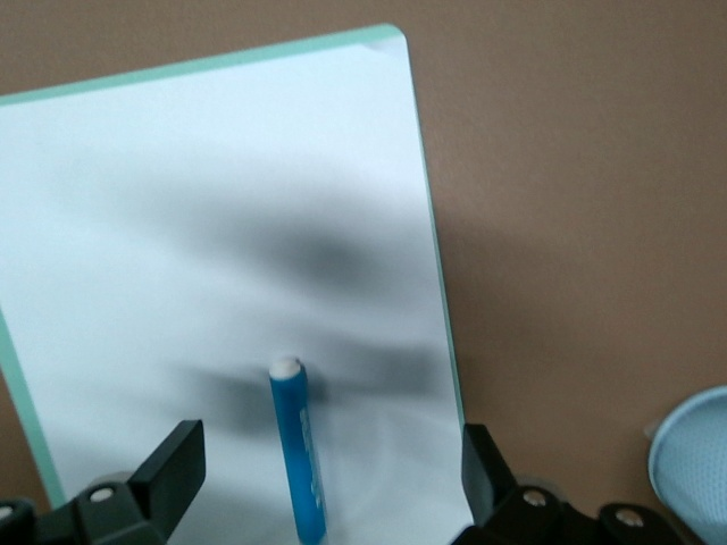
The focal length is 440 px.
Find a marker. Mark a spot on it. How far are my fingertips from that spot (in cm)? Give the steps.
Where the fingertips would meet: at (337, 434), depth ≈ 16.4 cm
Marker: at (299, 455), depth ≈ 21.6 cm
Forward = object depth − fingertip depth = 21.6 − 16.4 = 5.2 cm
Right of the fingertips ≈ -2.2 cm
Down from the fingertips ≈ 3.0 cm
Straight-line distance = √(forward² + right² + down²) = √(5.2² + (-2.2)² + 3.0²) = 6.4 cm
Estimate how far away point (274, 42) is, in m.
0.193
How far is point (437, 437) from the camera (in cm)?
22.9
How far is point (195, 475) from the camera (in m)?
0.142
